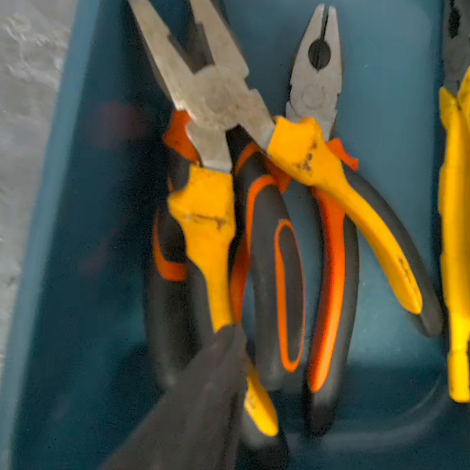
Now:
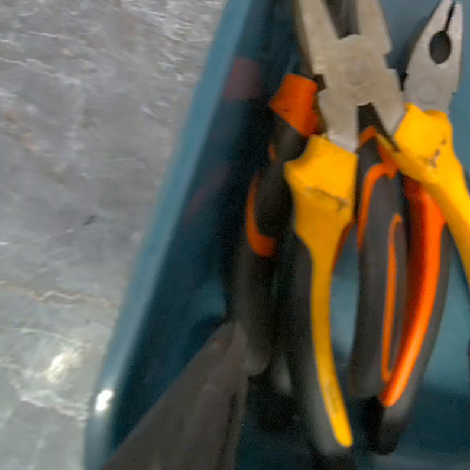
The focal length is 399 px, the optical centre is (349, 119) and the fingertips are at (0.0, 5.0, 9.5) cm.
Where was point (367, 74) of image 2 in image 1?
[229, 99]
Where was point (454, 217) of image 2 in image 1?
[346, 208]
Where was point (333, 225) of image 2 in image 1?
[217, 243]
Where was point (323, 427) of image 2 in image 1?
[245, 423]
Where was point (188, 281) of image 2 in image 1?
[104, 320]
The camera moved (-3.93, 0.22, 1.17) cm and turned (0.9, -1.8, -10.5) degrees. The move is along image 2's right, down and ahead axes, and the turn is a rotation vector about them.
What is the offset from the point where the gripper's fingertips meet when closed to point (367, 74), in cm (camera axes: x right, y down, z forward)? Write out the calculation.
Match in image 1: (229, 99)
Lens distortion: small
Corrected for the turn = (229, 99) rotated by (-0.9, 1.8, 10.5) degrees = (248, 85)
Parallax in x = 248 - 367 = -119 px
Pixels from centre = 248 - 349 = -101 px
Depth = (focal length * move right - pixels from centre * move ahead) / parallax = (399 * (-3.93) - (-101) * 1.17) / (-119) = (-1568.07 - (-118.17)) / (-119) = -1449.9 / (-119) = 12.2 cm
Right of the camera = (x - centre x) * depth / focal length = (367 - 349) * 12.2 / 399 = 0.6 cm
Down from the camera = (y - centre y) * depth / focal length = (74 - 119) * 12.2 / 399 = -1.4 cm
Offset = (right, down, depth) - fingertips = (0.6, -1.4, 12.2) - (0.0, 5.0, 9.5) = (0.6, -6.4, 2.7) cm
Between the fingers? no
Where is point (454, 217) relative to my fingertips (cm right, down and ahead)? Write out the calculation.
Match in image 1: (346, 208)
Lens distortion: small
Corrected for the turn = (346, 208) rotated by (-0.9, 1.8, 10.5) degrees = (342, 214)
Parallax in x = 342 - 454 = -112 px
Pixels from centre = 342 - 349 = -7 px
Depth = (focal length * move right - pixels from centre * move ahead) / parallax = (399 * (-3.93) - (-7) * 1.17) / (-112) = (-1568.07 - (-8.19)) / (-112) = -1559.88 / (-112) = 13.9 cm
Right of the camera: about 3.7 cm
Down from the camera: about 3.2 cm
Offset = (right, down, depth) - fingertips = (3.7, 3.2, 13.9) - (0.0, 5.0, 9.5) = (3.7, -1.8, 4.4) cm
Between the fingers? no
